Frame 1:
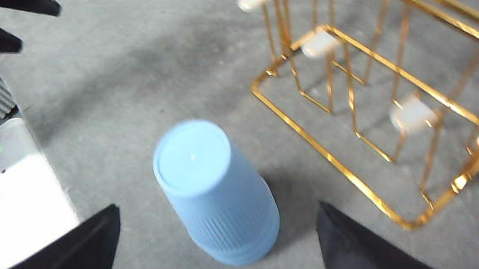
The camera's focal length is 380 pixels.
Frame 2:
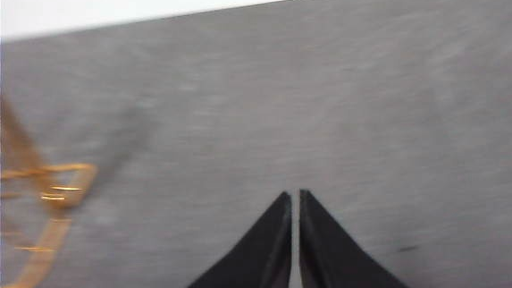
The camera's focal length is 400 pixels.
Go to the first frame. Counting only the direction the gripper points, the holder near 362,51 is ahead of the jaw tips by 338 mm.
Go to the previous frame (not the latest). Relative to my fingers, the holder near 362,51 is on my right.
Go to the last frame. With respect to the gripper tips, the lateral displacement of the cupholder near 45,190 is 185 mm left.
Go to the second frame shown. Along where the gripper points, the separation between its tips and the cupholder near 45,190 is 155 mm.
